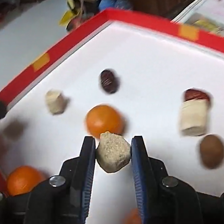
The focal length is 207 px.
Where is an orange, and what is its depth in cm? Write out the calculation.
Location: (104, 119)
Edges: (84, 123), (123, 117)
Apparent size = sqrt((123 - 84)^2 + (123 - 117)^2) = 39 px
Real size: about 3.3 cm
Depth = focal length * real size / apparent size = 207 * 3.3 / 39 = 17.5 cm
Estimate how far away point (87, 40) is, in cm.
29.5
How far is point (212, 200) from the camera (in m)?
0.069
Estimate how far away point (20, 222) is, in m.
0.065
